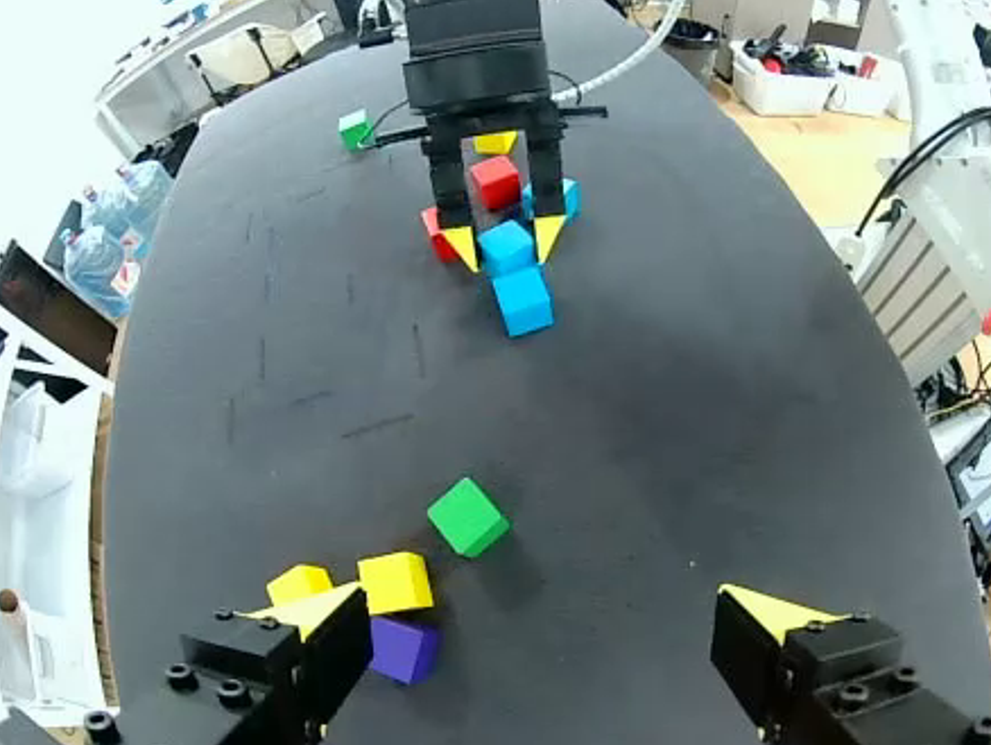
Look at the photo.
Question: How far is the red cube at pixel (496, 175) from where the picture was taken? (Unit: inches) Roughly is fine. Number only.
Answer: 13

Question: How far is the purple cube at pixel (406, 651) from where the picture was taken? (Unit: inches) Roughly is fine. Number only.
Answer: 9

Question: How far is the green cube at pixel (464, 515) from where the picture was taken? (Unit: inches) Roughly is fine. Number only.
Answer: 10

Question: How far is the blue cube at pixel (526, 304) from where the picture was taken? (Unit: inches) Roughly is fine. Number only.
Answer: 11

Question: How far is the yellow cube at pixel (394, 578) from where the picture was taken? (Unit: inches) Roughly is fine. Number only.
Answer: 9

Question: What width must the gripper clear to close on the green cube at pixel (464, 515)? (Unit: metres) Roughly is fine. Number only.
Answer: 0.03

